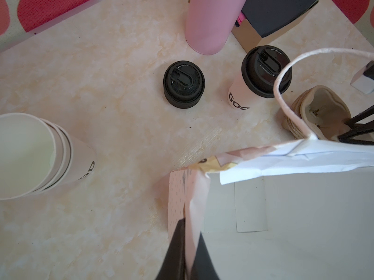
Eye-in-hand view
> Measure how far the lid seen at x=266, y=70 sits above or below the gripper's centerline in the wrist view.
up by 63 mm
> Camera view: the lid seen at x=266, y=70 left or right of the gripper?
right
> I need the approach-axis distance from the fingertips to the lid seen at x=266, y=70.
about 213 mm
